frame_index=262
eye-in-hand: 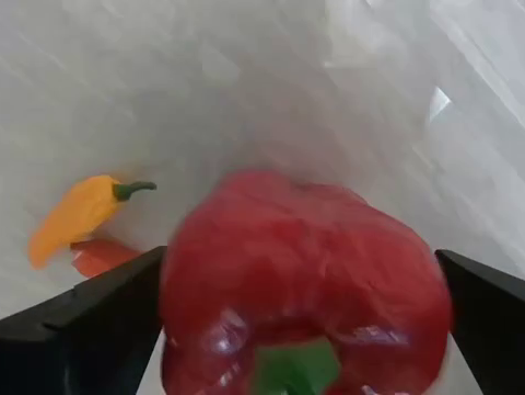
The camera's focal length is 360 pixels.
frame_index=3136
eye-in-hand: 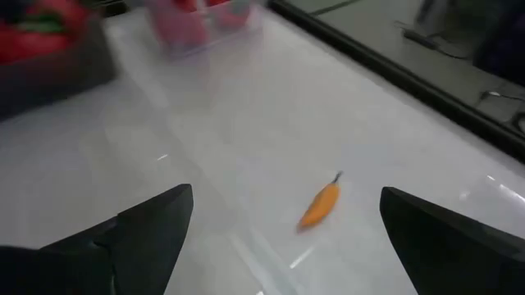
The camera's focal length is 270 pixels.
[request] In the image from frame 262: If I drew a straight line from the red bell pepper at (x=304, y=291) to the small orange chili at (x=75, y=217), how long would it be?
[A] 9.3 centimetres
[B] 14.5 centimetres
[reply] A
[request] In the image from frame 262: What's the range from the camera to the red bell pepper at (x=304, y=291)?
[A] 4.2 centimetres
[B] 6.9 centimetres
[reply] B
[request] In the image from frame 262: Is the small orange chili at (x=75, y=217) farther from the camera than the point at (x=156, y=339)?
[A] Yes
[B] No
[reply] A
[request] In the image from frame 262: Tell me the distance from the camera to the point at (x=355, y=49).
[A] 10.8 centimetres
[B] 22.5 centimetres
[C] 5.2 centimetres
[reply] A
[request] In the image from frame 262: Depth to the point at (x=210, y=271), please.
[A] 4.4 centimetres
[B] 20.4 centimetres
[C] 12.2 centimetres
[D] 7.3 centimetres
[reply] D
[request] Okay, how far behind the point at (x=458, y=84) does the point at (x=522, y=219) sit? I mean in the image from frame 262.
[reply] 2.4 centimetres.
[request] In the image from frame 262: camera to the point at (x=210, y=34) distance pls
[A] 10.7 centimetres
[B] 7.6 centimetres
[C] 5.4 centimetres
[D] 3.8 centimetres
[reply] A
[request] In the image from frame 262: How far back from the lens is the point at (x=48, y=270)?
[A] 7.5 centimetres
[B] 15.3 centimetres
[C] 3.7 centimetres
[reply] B
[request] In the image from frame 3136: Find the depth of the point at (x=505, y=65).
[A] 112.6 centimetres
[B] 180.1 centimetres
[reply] B
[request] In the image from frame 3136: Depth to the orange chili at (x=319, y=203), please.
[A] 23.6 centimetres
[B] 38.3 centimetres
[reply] A
